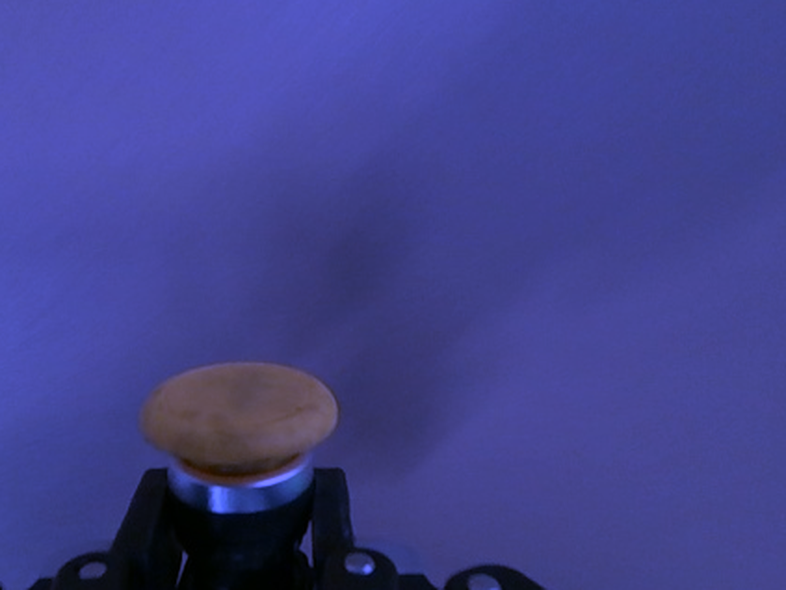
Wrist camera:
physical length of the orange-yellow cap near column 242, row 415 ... 3.7 centimeters.
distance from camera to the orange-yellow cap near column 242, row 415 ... 13.1 centimeters.
